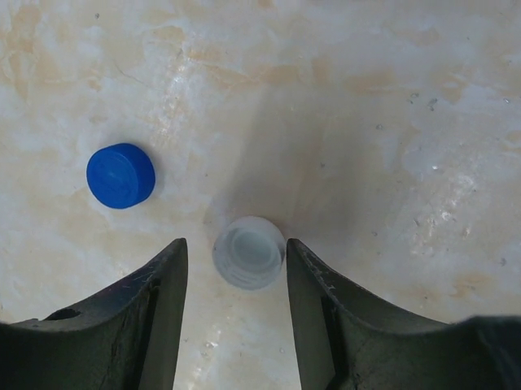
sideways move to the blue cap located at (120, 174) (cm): 5.3 left
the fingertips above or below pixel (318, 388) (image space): above
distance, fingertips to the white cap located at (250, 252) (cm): 0.6
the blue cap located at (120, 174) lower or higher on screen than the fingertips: higher
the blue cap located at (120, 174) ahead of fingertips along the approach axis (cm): 3.0
